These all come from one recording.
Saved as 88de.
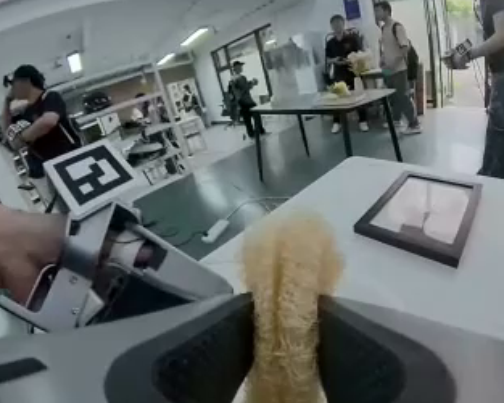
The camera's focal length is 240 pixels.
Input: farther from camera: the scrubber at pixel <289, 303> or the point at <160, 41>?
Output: the point at <160, 41>
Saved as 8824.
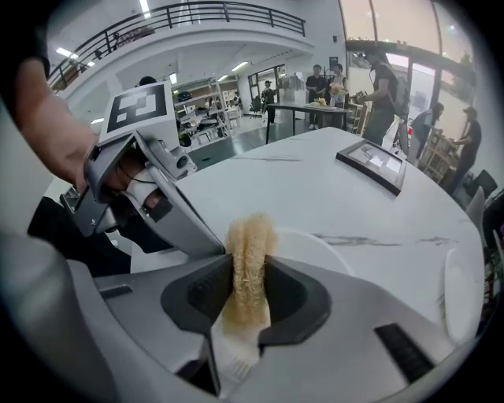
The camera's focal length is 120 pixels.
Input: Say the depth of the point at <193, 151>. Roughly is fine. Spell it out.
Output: two hundred eighty-six centimetres
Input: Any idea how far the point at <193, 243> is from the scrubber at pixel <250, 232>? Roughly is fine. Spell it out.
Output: five centimetres
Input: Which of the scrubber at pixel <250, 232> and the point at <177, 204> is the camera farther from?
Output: the scrubber at pixel <250, 232>
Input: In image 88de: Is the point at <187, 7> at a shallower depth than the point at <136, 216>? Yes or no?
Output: no
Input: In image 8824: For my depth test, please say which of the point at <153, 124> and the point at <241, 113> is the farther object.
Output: the point at <241, 113>
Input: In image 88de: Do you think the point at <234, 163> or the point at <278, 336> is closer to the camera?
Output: the point at <278, 336>
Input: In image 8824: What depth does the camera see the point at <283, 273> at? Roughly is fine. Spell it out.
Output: seven centimetres
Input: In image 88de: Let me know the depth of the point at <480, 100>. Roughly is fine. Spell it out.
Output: two hundred fifty-nine centimetres
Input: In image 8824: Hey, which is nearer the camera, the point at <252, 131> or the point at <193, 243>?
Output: the point at <193, 243>
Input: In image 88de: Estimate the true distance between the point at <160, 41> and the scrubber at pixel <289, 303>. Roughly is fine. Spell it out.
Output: five hundred thirty-six centimetres
